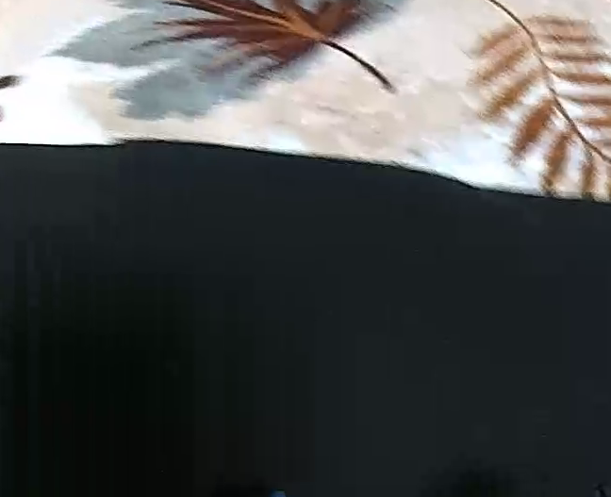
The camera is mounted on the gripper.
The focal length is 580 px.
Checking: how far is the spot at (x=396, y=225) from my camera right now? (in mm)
Close to 184 mm.
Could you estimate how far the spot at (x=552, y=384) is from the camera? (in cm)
Estimated at 15.9 cm.
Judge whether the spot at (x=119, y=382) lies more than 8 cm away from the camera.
yep
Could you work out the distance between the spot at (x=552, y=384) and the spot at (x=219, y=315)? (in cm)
Close to 10.0 cm.
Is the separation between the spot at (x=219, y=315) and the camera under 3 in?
nope
